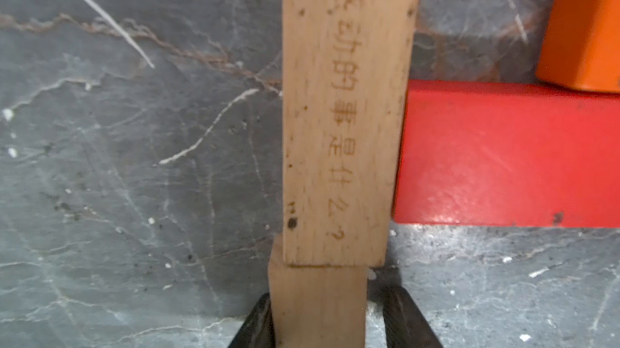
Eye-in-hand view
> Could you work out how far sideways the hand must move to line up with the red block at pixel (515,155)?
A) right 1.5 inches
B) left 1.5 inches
A
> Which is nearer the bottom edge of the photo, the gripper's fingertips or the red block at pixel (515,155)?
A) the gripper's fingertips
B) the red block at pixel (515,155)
A
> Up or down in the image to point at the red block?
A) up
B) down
A
